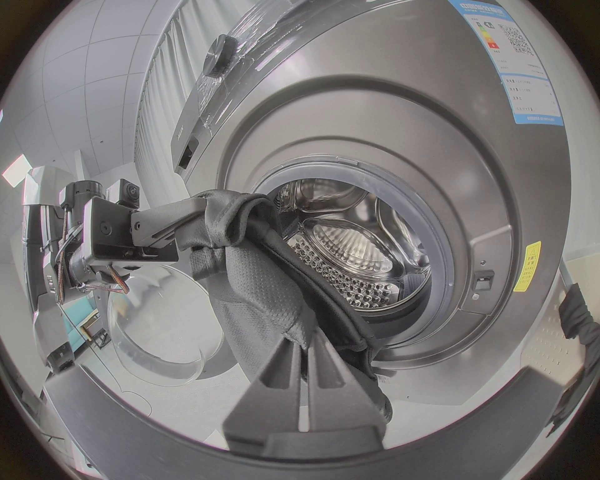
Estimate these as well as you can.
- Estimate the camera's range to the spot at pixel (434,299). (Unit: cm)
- 14.3 cm.
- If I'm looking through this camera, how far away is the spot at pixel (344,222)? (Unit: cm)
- 50.5 cm.
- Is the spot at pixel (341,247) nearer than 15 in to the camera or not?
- No.
